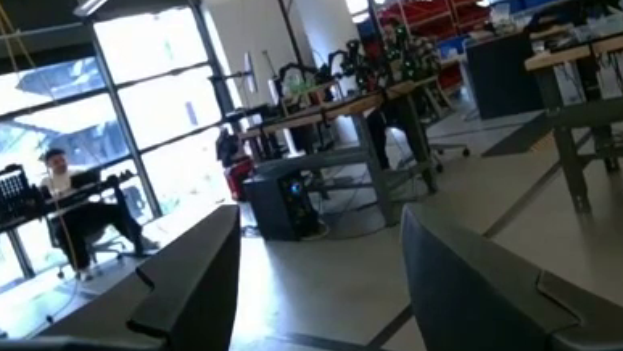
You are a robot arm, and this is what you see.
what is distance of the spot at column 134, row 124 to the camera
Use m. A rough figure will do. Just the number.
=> 5.65
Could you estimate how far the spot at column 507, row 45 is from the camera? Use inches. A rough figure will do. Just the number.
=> 186
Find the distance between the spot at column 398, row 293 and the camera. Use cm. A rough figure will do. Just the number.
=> 260
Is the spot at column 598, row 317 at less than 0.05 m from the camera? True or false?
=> false
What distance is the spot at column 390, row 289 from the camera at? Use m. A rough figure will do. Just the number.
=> 2.67
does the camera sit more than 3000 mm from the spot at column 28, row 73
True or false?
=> true
